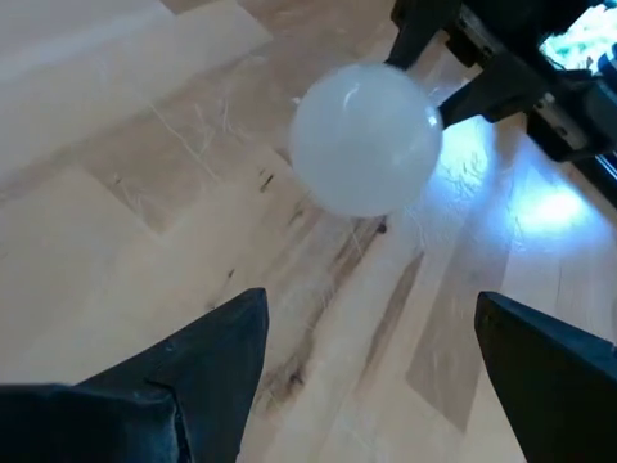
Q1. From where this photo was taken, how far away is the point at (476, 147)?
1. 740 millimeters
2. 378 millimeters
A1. 2.

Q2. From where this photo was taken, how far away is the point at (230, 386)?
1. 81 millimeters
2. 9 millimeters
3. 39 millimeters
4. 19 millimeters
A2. 1.

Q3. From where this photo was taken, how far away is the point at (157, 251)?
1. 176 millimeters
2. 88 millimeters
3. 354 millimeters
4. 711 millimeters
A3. 1.

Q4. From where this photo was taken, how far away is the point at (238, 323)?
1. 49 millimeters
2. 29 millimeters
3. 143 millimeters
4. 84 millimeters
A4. 4.

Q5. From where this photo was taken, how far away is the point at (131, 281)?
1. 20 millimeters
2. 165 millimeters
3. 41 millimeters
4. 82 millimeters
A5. 2.

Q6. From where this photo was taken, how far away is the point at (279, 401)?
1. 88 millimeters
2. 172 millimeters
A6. 2.

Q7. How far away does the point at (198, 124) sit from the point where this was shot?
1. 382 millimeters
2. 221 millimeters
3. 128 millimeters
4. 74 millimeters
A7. 2.

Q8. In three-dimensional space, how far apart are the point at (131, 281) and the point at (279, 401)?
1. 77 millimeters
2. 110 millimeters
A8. 1.

